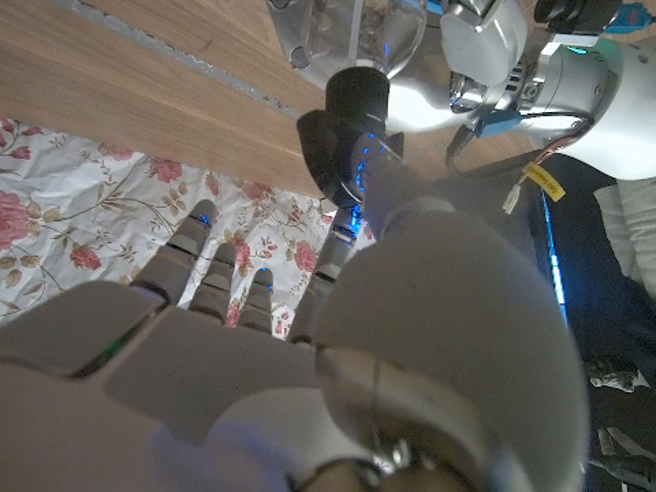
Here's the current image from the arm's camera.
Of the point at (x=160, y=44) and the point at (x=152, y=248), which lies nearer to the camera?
The point at (x=160, y=44)
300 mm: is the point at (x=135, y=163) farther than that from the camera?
Yes
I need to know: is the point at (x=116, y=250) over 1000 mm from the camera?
No
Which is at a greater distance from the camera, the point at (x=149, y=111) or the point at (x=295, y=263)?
The point at (x=295, y=263)
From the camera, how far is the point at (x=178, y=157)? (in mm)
570 mm
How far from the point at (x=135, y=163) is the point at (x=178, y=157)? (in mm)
76 mm
